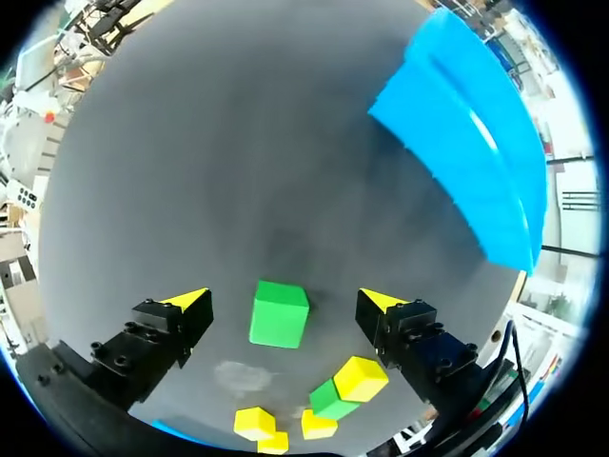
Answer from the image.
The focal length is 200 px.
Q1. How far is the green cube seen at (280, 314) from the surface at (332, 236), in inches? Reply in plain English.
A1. That's roughly 2.2 inches.

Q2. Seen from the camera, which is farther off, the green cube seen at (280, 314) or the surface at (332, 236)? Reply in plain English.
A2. The surface at (332, 236) is further away.

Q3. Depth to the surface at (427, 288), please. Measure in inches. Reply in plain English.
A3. Its depth is about 5.0 inches.

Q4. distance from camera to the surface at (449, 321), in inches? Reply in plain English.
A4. 5.2 inches.

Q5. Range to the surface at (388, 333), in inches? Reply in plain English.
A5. Estimated at 2.5 inches.

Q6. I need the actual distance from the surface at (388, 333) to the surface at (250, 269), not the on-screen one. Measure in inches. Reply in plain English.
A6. Looks like 3.4 inches.

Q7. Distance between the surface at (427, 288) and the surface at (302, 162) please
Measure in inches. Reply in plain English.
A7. Somewhere around 5.3 inches.

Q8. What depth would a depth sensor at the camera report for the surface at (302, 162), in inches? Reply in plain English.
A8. Roughly 4.7 inches from the viewpoint.

